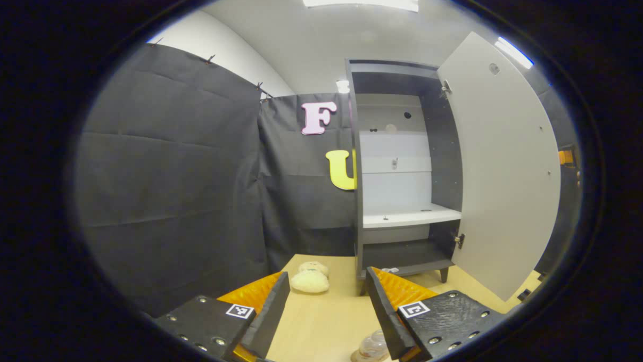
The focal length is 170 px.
viewer distance to pixel 322,221	109.4 cm
sensor-to-pixel 322,95 distance	137.0 cm
pixel 286,173 distance from pixel 322,221	44.9 cm
Euclidean distance pixel 425,155 to pixel 233,140	112.9 cm
